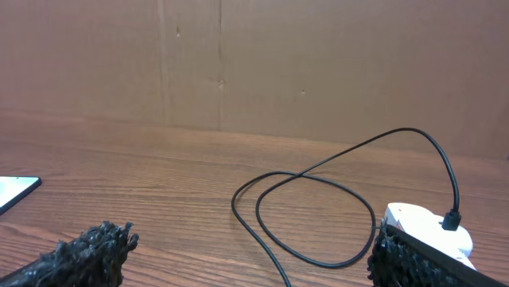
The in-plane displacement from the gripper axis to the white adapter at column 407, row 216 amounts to 18.7cm right and 13.9cm down.
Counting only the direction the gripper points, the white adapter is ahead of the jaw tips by 17.5cm.
